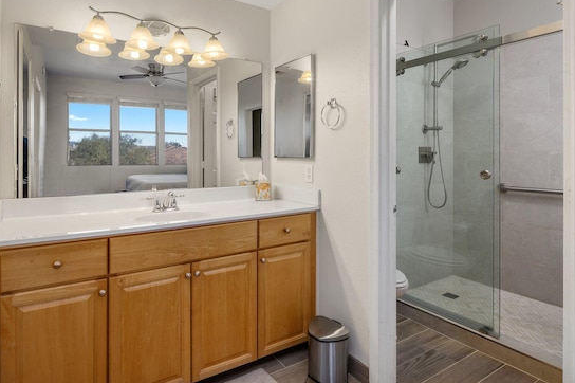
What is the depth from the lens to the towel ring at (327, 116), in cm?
193.3
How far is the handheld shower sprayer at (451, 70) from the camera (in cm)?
248.8
